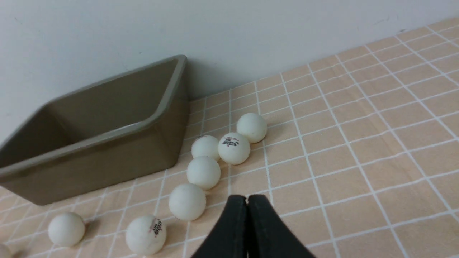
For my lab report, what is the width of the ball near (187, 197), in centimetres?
Approx. 3.8 cm.

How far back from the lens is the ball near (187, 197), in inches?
Approx. 13.2 in.

